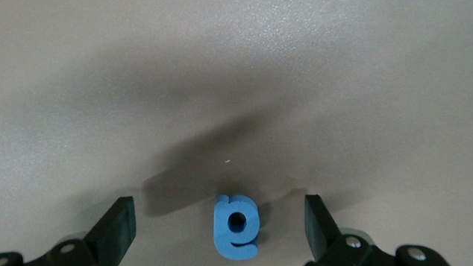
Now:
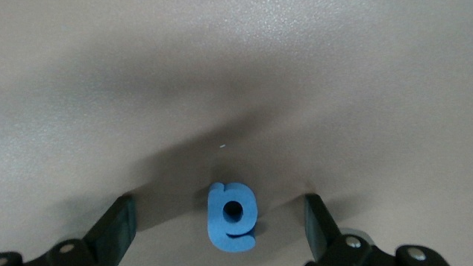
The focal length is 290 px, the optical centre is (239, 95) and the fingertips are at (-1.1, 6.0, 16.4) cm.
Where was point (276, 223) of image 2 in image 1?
[277, 223]
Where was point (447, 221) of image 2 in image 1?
[442, 220]
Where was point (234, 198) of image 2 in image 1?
[238, 209]
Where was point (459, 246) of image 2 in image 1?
[455, 244]
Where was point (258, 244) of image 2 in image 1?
[260, 251]
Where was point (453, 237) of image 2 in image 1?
[449, 235]
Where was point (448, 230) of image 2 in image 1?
[444, 229]
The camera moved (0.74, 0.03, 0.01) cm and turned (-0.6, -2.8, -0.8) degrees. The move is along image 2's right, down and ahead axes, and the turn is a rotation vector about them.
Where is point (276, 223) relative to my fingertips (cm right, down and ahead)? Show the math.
Same point in image 1: (277, 223)
Lens distortion: small
With the camera's turn undone = (277, 223) rotated by (0.6, 2.8, 0.8) degrees = (290, 221)
Parallax in x = 290 - 276 = 14 px
Pixels from centre = 290 - 239 = 51 px
Depth = (focal length × move right - pixels from centre × move ahead) / parallax = (290 × 0.74 - 51 × 0.01) / 14 = (214.6 - 0.51) / 14 = 214.09 / 14 = 15.3 cm
Right of the camera ≈ 2.0 cm
Down from the camera ≈ 6.9 cm
From the fingertips = (right, down, depth) - fingertips = (2.0, 6.9, 15.3) - (-1.1, 6.0, 16.4) = (3.1, 0.9, -1.1) cm
Between the fingers? maybe
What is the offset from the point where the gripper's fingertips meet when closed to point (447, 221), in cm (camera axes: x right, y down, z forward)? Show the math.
Same point in image 1: (442, 220)
Lens distortion: small
With the camera's turn undone = (442, 220) rotated by (0.6, 2.8, 0.8) degrees = (461, 224)
Parallax in x = 461 - 447 = 14 px
Pixels from centre = 461 - 239 = 222 px
Depth = (focal length × move right - pixels from centre × move ahead) / parallax = (290 × 0.74 - 222 × 0.01) / 14 = (214.6 - 2.22) / 14 = 212.38 / 14 = 15.2 cm
Right of the camera = (x - centre x) × depth / focal length = (447 - 239) × 15.2 / 290 = 10.9 cm
Down from the camera = (y - centre y) × depth / focal length = (221 - 95) × 15.2 / 290 = 6.6 cm
From the fingertips = (right, down, depth) - fingertips = (10.9, 6.6, 15.2) - (-1.1, 6.0, 16.4) = (12.0, 0.6, -1.2) cm
Between the fingers? no
